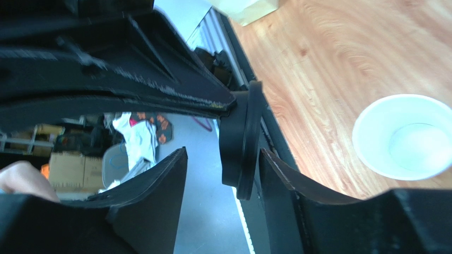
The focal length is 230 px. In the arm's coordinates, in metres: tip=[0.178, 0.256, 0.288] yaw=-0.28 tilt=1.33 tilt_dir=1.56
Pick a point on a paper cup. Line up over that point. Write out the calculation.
Paper cup: at (402, 129)
Where the gripper would land: (222, 152)
Gap right in the image ≈ 0.063 m
Gap up in the image ≈ 0.062 m
Image right, in the arm's axes = (cos(yaw), sin(yaw)) = (cos(-0.28), sin(-0.28)) = (0.961, -0.276)
Image up, in the arm's axes = (-sin(yaw), cos(yaw)) = (0.276, 0.961)
Move = gap right × image right + gap up × image up = 0.063 × (0.961, -0.276) + 0.062 × (0.276, 0.961) = (0.078, 0.042) m
Goal = tip + move = (0.178, 0.256) + (0.078, 0.042) = (0.256, 0.298) m
Distance to move = √(0.078² + 0.042²) = 0.089 m
Lined up before the move (within 0.02 m)? 0.089 ≥ 0.02, so no
